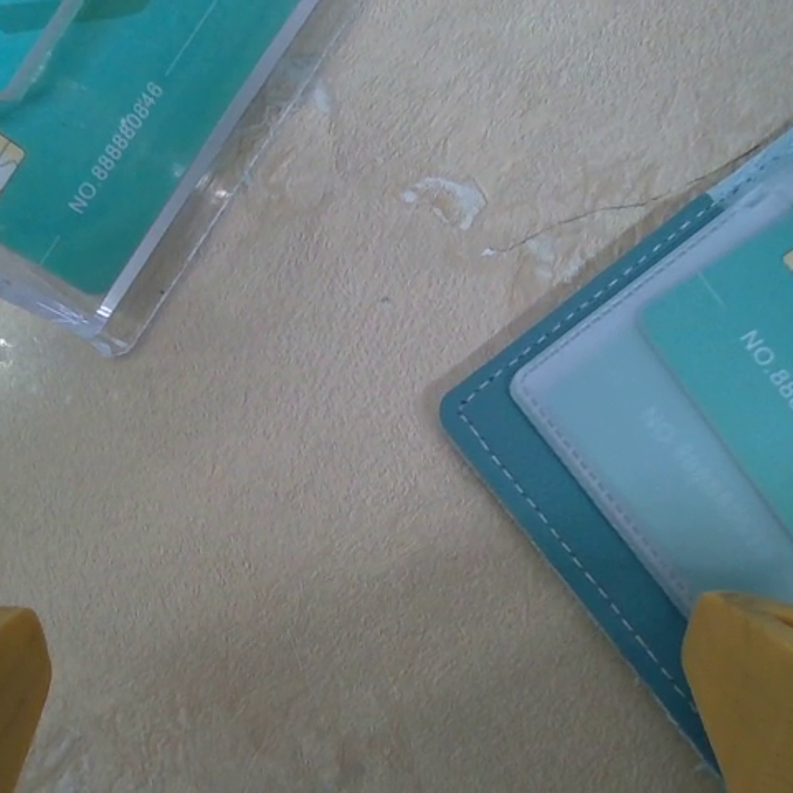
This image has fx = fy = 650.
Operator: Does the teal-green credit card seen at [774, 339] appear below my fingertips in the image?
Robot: Nope.
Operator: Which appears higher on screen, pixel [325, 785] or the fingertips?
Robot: The fingertips.
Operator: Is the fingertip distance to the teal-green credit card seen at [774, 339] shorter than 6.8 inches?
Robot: Yep.
